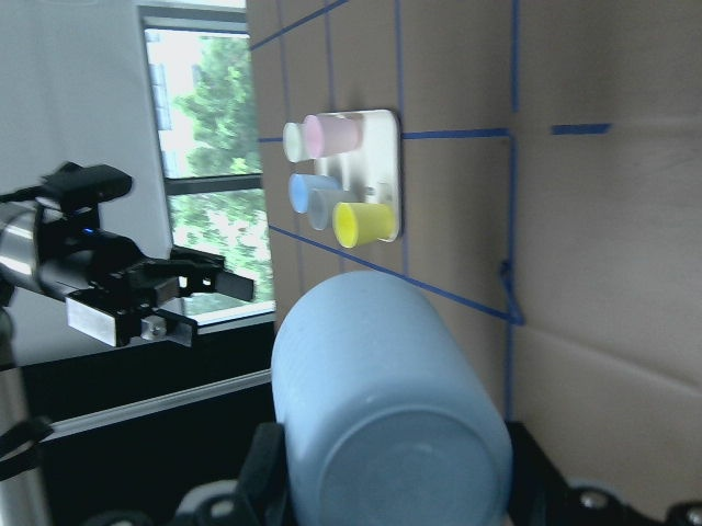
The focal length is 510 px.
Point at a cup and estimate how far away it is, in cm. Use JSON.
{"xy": [362, 224], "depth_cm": 83.1}
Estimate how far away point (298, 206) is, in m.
1.038
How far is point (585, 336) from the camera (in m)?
0.566
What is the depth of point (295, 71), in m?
1.144
